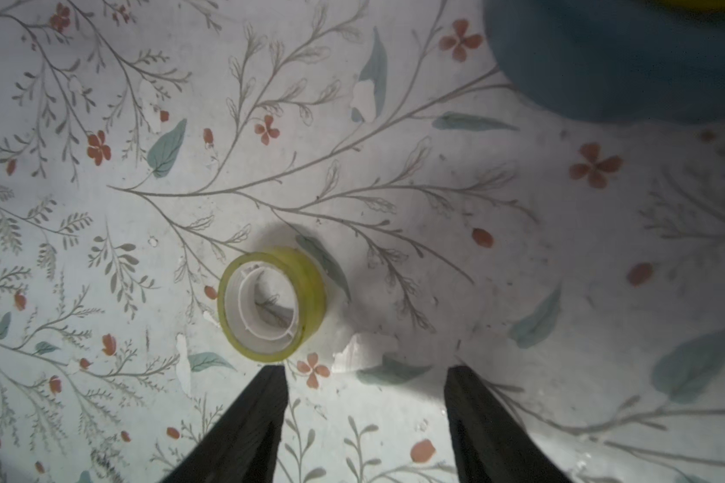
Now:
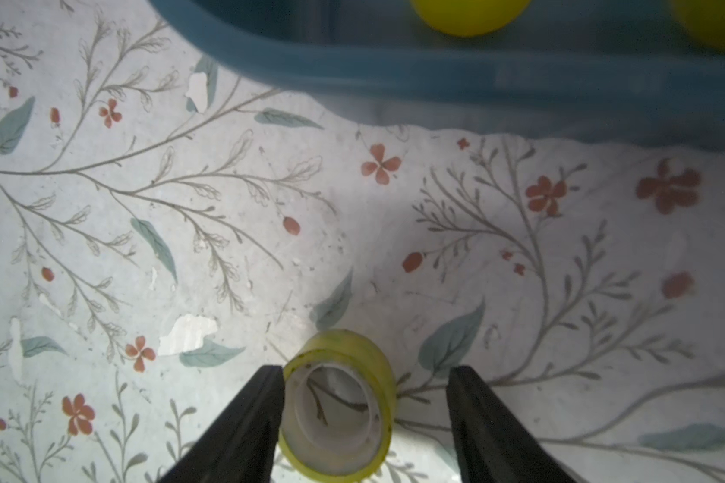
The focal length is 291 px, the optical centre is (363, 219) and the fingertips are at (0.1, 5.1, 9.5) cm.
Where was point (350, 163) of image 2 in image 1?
[554, 166]
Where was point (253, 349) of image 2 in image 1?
[442, 367]
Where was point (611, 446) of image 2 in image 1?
out of view
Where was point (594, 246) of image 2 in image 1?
out of view
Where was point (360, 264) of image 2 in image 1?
[570, 277]
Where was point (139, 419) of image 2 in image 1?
[315, 434]
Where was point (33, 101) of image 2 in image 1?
[185, 123]
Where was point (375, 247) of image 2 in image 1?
[590, 258]
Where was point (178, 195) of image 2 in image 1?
[347, 210]
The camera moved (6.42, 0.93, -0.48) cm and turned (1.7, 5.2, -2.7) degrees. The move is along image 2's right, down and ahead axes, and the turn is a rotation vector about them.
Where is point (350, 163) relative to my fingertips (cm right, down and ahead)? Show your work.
Match in image 1: (554, 166)
Lens distortion: small
Without the rotation = (554, 166) rotated by (-1.7, -5.2, 2.7) degrees = (519, 185)
Parallax in x = 519 − 350 = 169 px
Pixels from centre = 519 − 363 = 156 px
Depth = (focal length × move right − pixels from centre × move ahead) ÷ parallax = (291 × 6.42 − 156 × (-0.48)) ÷ 169 = (1868.22 − (-74.88)) ÷ 169 = 1943.1 ÷ 169 = 11.5 cm
Right of the camera = (x − centre x) × depth ÷ focal length = (350 − 363) × 11.5 ÷ 291 = -0.5 cm
Down from the camera = (y − centre y) × depth ÷ focal length = (163 − 219) × 11.5 ÷ 291 = -2.2 cm
From the fingertips = (right, down, depth) − fingertips = (-0.5, -2.2, 11.5) − (0.1, 5.1, 9.5) = (-0.6, -7.3, 2.0) cm
Would closing now pinch that exact spot? no
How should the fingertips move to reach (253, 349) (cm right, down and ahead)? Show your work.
Match in image 1: (442, 367)
Lens distortion: small
Without the rotation = (442, 367) rotated by (-1.7, -5.2, 2.7) degrees = (408, 378)
Parallax in x = 408 − 253 = 155 px
Pixels from centre = 408 − 363 = 45 px
Depth = (focal length × move right − pixels from centre × move ahead) ÷ parallax = (291 × 6.42 − 45 × (-0.48)) ÷ 155 = (1868.22 − (-21.6)) ÷ 155 = 1889.82 ÷ 155 = 12.2 cm
Right of the camera ≈ -4.6 cm
Down from the camera ≈ 5.1 cm
From the fingertips = (right, down, depth) − fingertips = (-4.6, 5.1, 12.2) − (0.1, 5.1, 9.5) = (-4.7, 0.0, 2.7) cm
Would closing now pinch that exact spot? no
